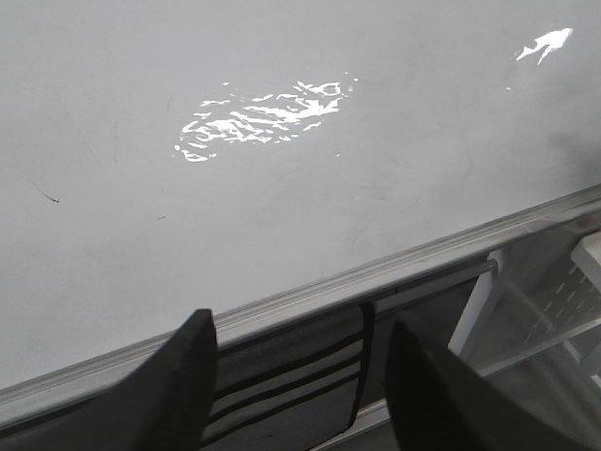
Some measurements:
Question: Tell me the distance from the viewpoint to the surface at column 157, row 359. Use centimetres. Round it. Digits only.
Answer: 9

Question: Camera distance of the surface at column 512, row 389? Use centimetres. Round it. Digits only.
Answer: 113

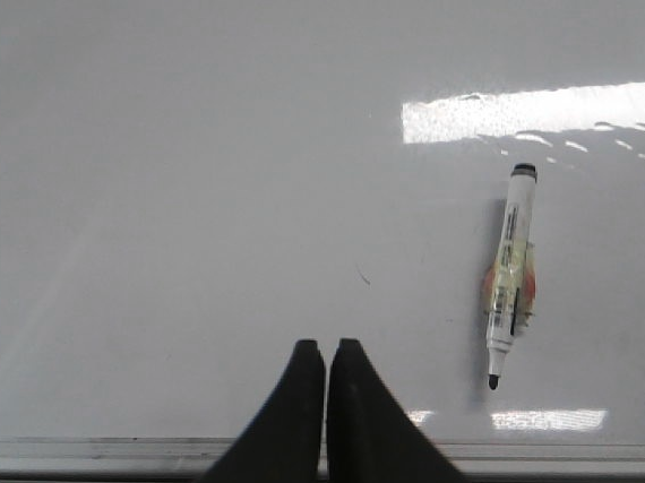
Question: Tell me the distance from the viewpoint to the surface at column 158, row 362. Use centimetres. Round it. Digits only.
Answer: 34

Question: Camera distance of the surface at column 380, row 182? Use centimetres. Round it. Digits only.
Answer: 37

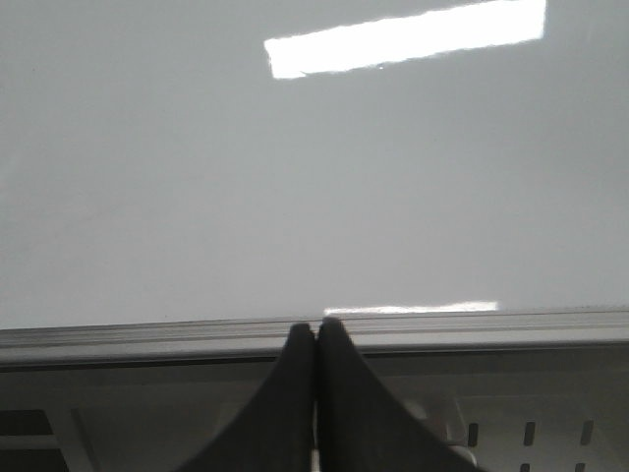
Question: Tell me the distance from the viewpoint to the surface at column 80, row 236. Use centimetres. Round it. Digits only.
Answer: 30

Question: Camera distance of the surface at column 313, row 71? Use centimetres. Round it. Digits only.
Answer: 30

